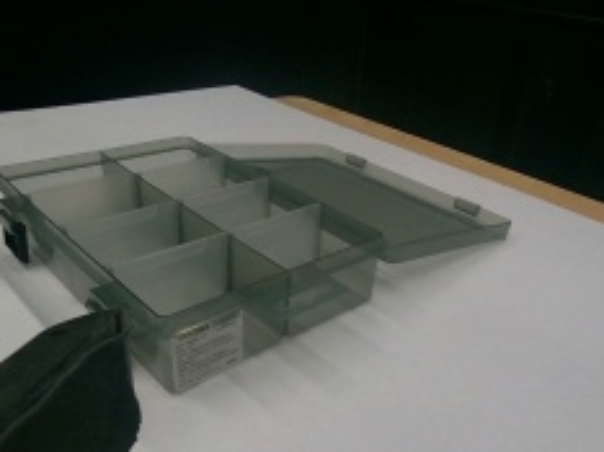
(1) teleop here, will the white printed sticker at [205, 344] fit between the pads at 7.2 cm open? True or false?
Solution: True
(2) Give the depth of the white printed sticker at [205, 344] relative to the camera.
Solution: 0.238 m
